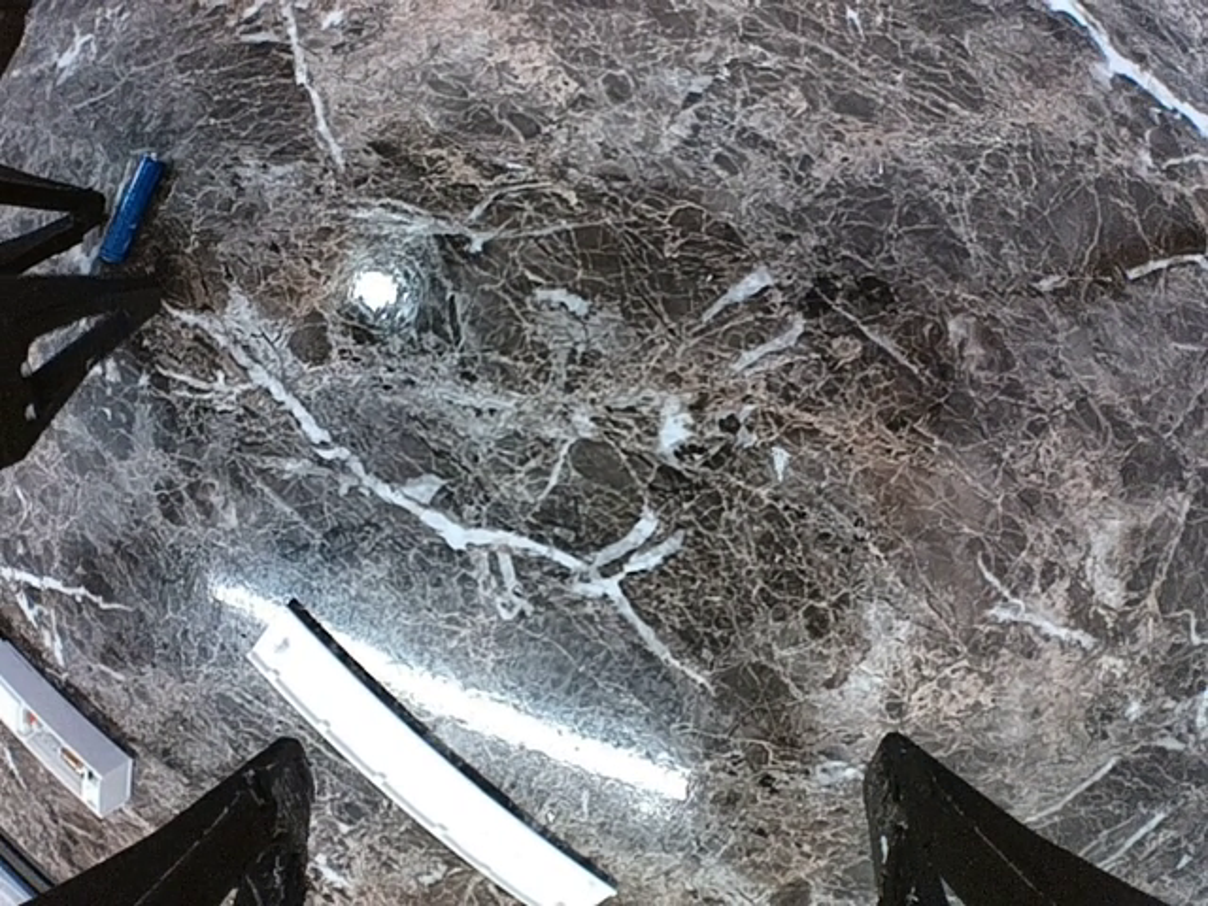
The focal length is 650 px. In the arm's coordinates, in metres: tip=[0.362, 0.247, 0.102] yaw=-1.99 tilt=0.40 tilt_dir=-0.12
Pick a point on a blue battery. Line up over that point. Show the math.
Blue battery: pixel (136, 197)
Going straight down, the gripper lands at: (628, 616)
Offset right in the picture ≈ -0.178 m
Offset up in the picture ≈ 0.142 m
Picture right, in the arm's axes = (cos(yaw), sin(yaw)) = (cos(-1.99), sin(-1.99)) = (-0.407, -0.913)
Picture up, in the arm's axes = (-sin(yaw), cos(yaw)) = (0.913, -0.407)
Move = offset right * picture right + offset up * picture up = -0.178 * (-0.407, -0.913) + 0.142 * (0.913, -0.407) = (0.202, 0.105) m
Target = tip + move = (0.362, 0.247) + (0.202, 0.105) = (0.564, 0.352) m
Distance to move = sqrt(0.202^2 + 0.105^2) = 0.228 m
Already lined up (within 0.02 m)? 0.228 >= 0.02, so no
